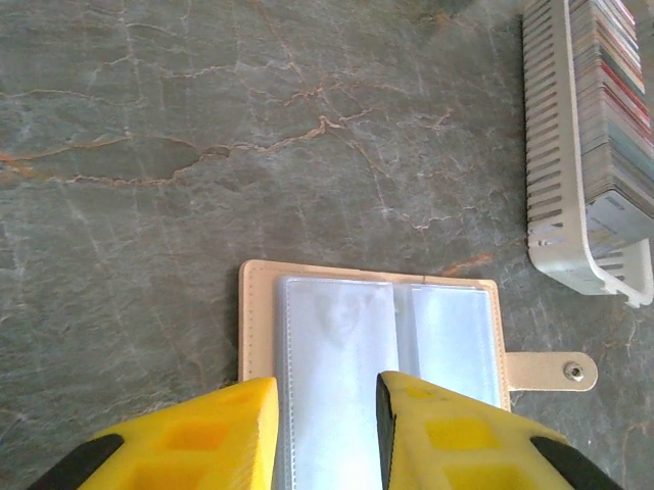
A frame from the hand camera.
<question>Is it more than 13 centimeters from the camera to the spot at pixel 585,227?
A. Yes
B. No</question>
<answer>A</answer>
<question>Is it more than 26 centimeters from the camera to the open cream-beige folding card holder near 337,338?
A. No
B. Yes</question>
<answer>A</answer>
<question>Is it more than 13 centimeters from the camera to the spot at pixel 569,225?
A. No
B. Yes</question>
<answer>B</answer>
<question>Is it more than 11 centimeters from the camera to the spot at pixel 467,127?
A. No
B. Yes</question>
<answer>B</answer>
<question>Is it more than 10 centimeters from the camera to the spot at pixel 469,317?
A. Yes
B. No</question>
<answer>A</answer>
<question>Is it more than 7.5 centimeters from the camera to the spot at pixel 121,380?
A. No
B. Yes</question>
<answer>B</answer>
